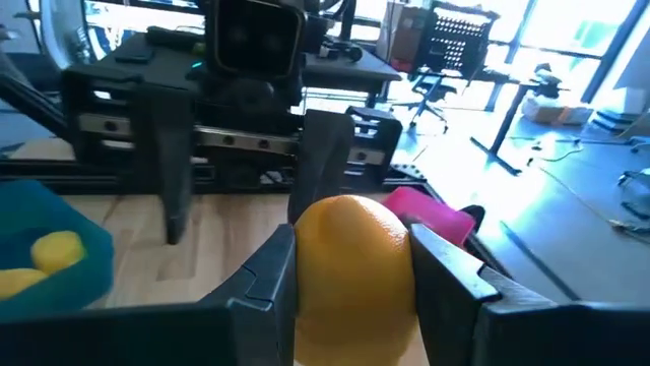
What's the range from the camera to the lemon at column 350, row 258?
8.9 centimeters.
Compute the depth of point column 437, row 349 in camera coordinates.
8.7 centimeters.
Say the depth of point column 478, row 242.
52.6 centimeters.
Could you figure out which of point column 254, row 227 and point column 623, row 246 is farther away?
Point column 623, row 246.
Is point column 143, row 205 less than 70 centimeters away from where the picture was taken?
Yes.
